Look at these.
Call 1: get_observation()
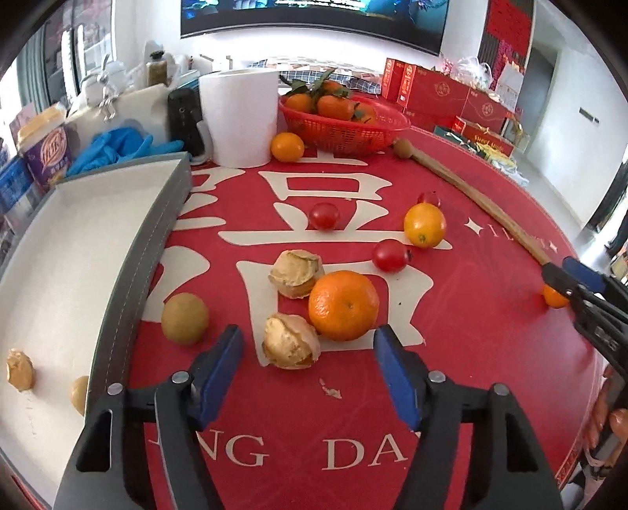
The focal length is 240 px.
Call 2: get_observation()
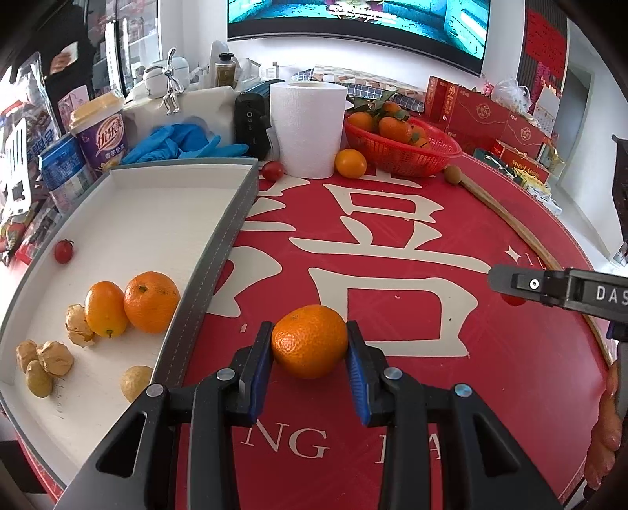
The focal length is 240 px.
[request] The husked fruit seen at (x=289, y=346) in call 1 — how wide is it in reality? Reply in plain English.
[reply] About 2.6 centimeters.
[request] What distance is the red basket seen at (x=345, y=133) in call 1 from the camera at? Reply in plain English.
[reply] 21.4 centimeters from the camera.
